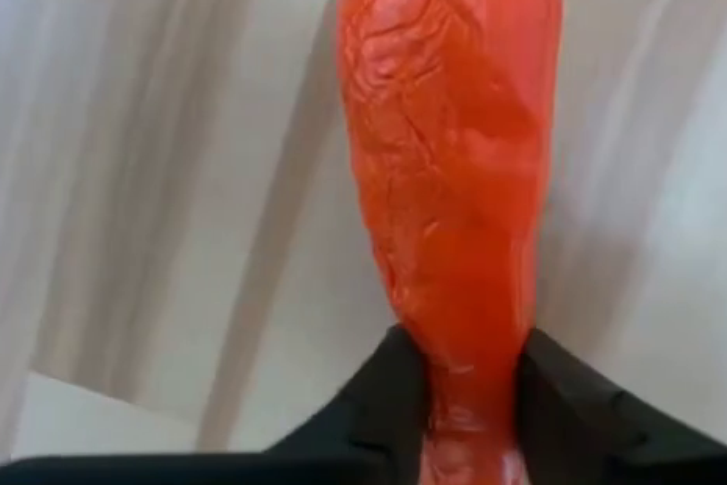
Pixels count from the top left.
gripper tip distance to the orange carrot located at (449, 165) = 4.4 centimetres
